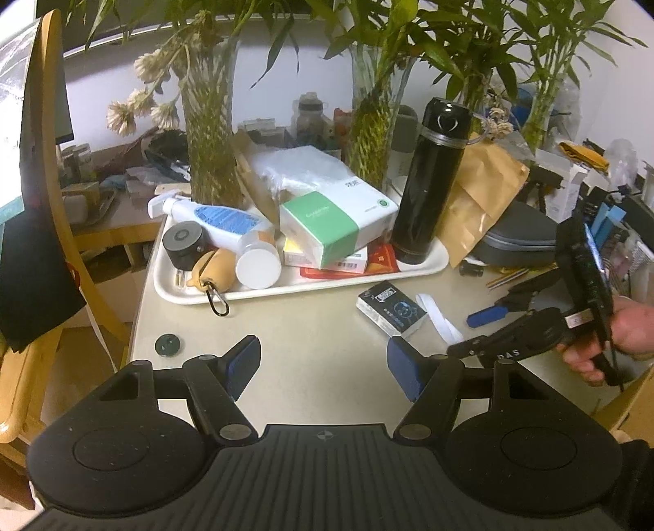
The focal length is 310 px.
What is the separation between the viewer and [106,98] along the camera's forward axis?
0.670 m

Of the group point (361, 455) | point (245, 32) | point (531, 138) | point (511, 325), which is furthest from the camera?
point (245, 32)

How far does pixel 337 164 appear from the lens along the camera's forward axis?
1.585ft

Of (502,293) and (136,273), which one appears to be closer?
(502,293)

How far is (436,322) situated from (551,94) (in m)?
0.641

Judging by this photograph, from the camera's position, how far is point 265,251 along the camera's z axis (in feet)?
1.118

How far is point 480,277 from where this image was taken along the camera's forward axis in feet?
1.483

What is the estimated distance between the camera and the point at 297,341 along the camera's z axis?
1.107ft

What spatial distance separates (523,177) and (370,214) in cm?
23.4

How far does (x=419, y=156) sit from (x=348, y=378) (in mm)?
285

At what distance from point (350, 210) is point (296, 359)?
0.193 metres

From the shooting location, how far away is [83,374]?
688 millimetres

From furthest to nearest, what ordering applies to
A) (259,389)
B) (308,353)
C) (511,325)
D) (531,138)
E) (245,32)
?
1. (245,32)
2. (531,138)
3. (308,353)
4. (259,389)
5. (511,325)

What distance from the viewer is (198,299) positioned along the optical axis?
0.337m

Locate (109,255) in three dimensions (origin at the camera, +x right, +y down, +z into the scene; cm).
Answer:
(-61.0, -4.8, 70.5)

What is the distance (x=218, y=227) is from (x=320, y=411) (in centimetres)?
27.6

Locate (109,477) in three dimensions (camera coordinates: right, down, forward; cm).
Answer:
(-4.2, 4.0, 3.8)

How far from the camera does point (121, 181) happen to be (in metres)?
0.703

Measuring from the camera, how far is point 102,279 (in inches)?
26.42

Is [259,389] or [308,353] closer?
[259,389]

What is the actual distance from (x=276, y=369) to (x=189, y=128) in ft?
1.182

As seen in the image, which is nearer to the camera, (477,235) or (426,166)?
(426,166)

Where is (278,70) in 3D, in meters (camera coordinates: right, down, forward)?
(-0.139, -0.621, 0.774)
